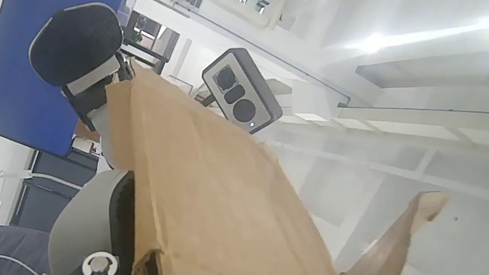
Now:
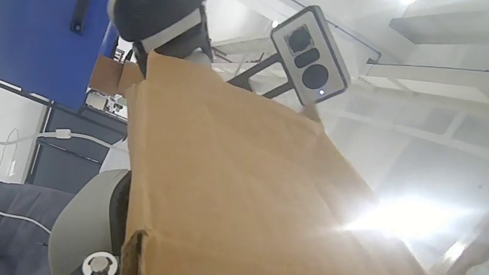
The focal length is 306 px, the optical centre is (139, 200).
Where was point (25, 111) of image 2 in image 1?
[13, 153]
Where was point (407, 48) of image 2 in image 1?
[375, 92]
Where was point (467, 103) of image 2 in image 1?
[435, 140]
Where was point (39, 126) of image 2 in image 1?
[26, 166]
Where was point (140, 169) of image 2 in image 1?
moved
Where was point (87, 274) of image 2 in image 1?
on the gripper
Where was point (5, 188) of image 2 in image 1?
out of view
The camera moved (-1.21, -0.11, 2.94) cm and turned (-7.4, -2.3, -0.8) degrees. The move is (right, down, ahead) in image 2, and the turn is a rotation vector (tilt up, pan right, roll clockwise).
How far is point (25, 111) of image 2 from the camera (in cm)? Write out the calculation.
In image 1: (13, 153)
Lens distortion: small
Corrected for the turn = (13, 153) rotated by (7.4, 2.3, 0.8) degrees = (25, 111)
Disparity in x = 25 − 25 = 0 px, too small to triangulate
Depth ≈ 355.4 cm
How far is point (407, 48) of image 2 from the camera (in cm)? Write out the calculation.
In image 1: (375, 92)
Lens distortion: too large to triangulate
Depth ≈ 442.4 cm
